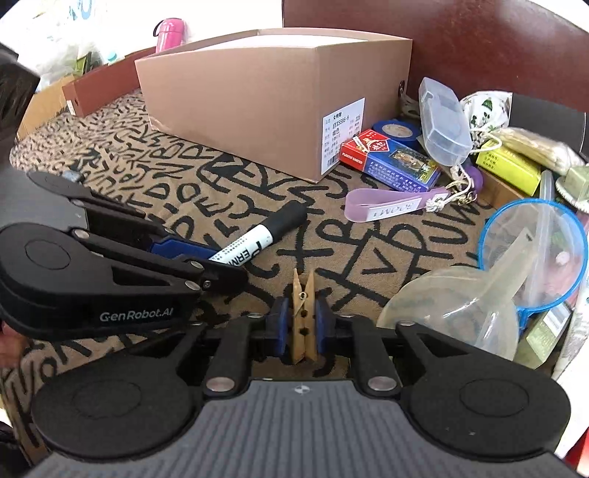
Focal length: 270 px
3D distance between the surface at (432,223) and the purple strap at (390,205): 4.4 cm
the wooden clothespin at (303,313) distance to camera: 13.0 cm
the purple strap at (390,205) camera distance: 20.3 cm
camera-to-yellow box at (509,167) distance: 19.3 cm
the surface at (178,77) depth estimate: 24.7 cm
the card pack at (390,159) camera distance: 23.6 cm
